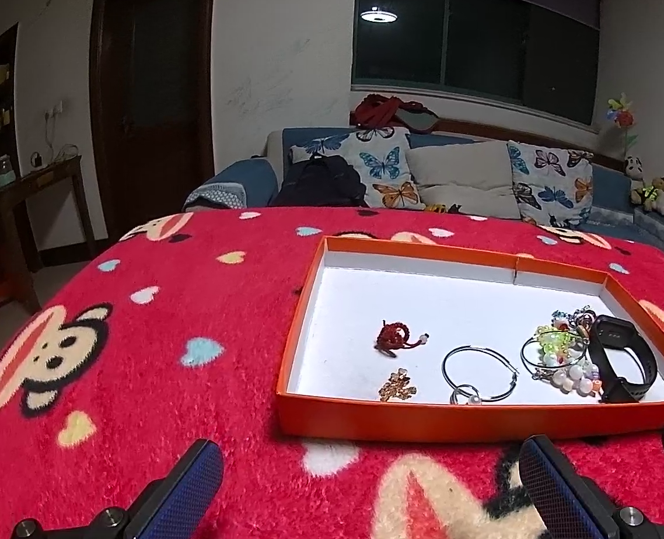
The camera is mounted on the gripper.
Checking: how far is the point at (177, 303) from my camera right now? Approx. 0.291 m.
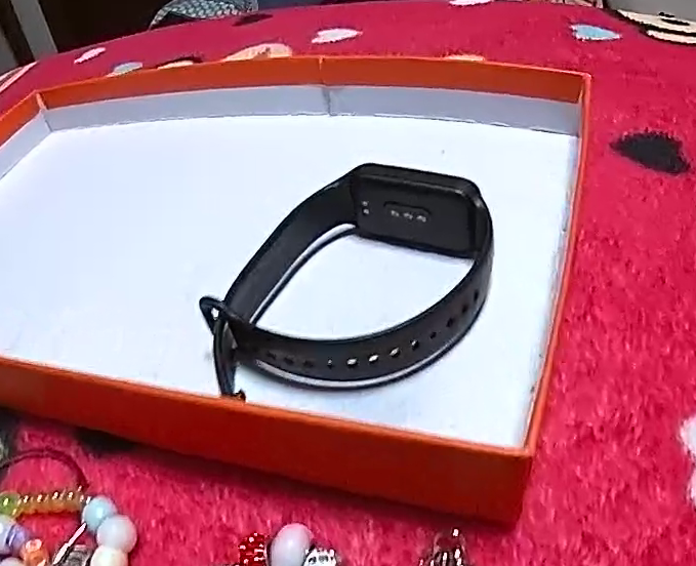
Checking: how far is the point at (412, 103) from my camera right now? Approx. 0.271 m.
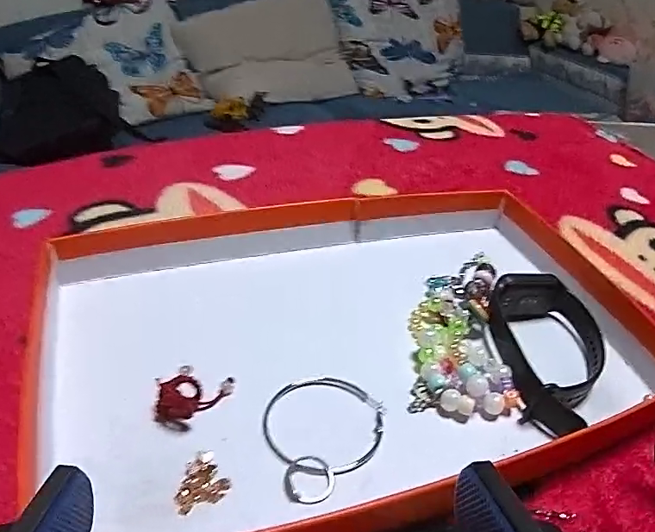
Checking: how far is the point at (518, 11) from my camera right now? Approx. 2.189 m.
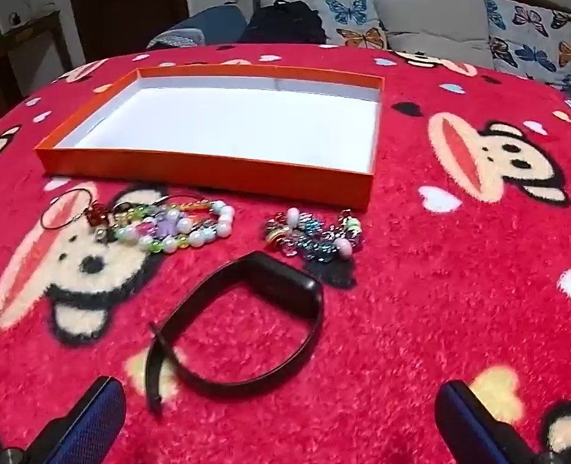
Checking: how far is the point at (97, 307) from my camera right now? Approx. 0.190 m.
